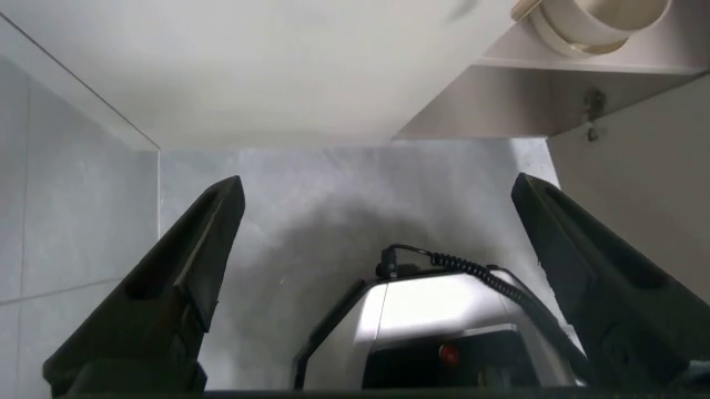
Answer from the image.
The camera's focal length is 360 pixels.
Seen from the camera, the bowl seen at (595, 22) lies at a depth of 16.0 inches.
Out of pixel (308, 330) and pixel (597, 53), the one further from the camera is pixel (308, 330).
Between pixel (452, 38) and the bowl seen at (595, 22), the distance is 7.3 inches.
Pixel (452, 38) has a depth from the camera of 14.1 inches.
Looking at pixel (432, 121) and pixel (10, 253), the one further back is pixel (432, 121).
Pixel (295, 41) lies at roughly 13.1 inches from the camera.
